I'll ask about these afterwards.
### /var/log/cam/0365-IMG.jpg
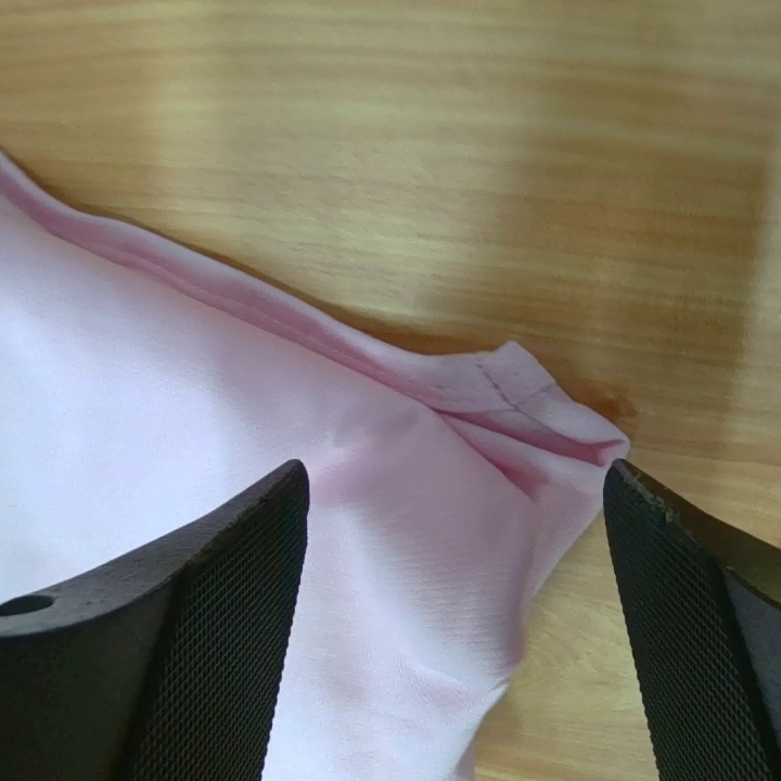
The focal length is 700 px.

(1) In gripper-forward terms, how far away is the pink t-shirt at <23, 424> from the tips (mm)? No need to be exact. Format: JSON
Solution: {"estimate_mm": 28}
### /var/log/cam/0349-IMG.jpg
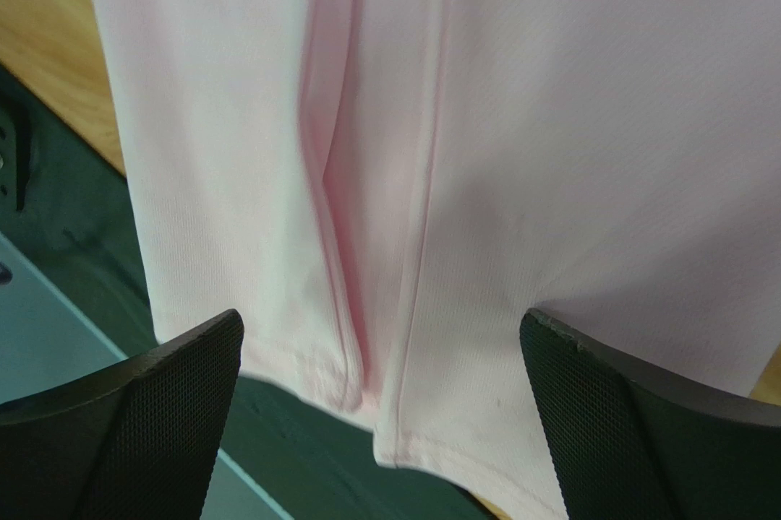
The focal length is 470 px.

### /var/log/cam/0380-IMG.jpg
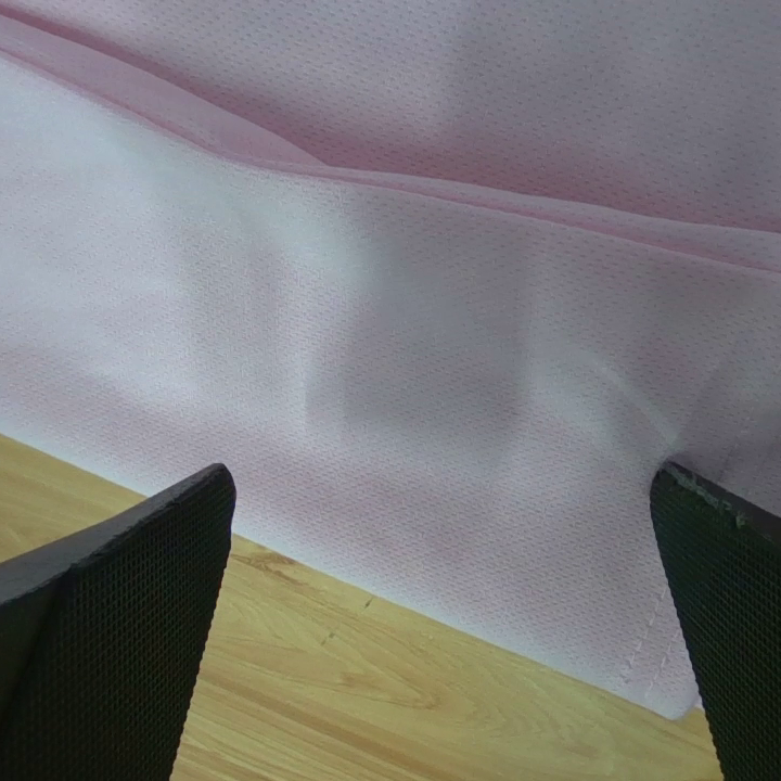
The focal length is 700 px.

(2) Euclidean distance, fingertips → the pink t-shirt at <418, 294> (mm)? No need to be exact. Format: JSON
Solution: {"estimate_mm": 37}
